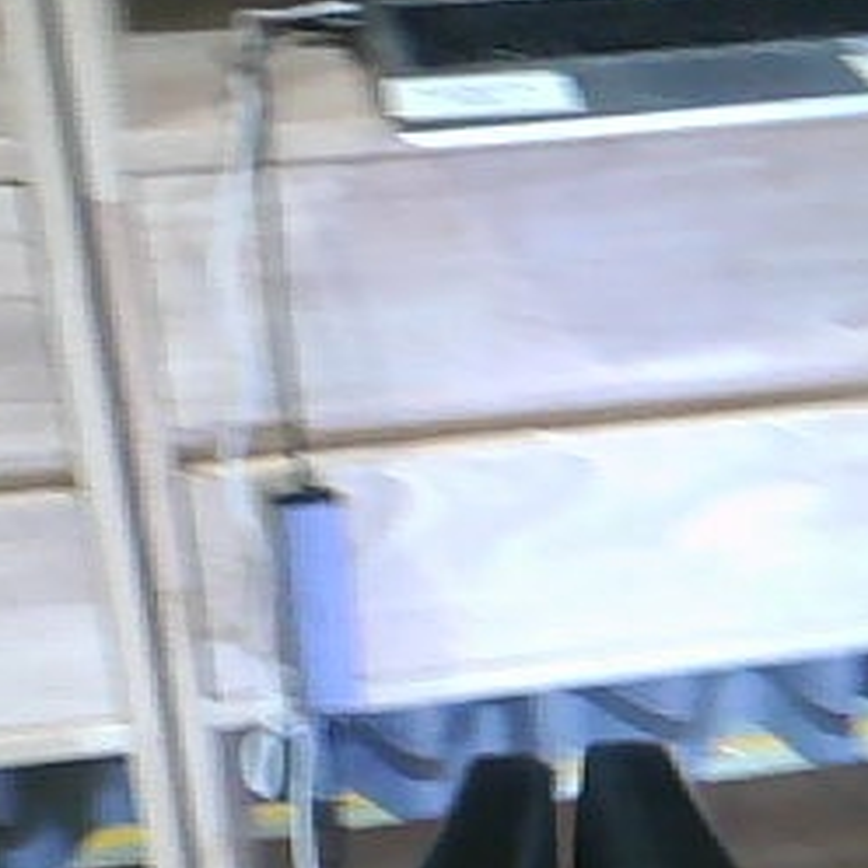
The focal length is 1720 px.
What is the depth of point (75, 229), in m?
0.79
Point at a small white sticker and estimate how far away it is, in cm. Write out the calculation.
Location: (516, 92)
Edges: (386, 99), (579, 91)
Span in the image = √((579 − 386)² + (99 − 91)²) = 193 px
True span ≈ 8.7 cm
Distance from the camera = focal length × true span ÷ span in the image = 1720 × 8.7 ÷ 193 = 77.5 cm
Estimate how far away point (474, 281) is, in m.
0.83
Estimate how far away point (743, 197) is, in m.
0.77
